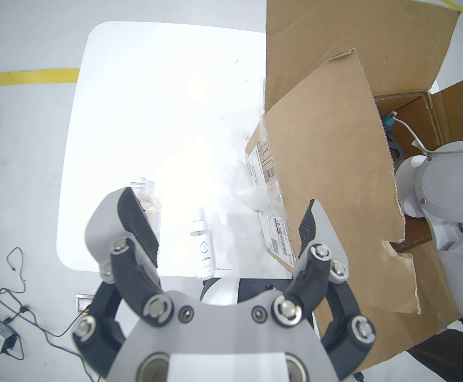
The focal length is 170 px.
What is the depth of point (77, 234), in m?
0.358
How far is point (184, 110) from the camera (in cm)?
39.0
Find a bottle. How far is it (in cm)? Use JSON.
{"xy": [201, 243], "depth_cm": 33.6}
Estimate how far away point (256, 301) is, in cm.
6.2
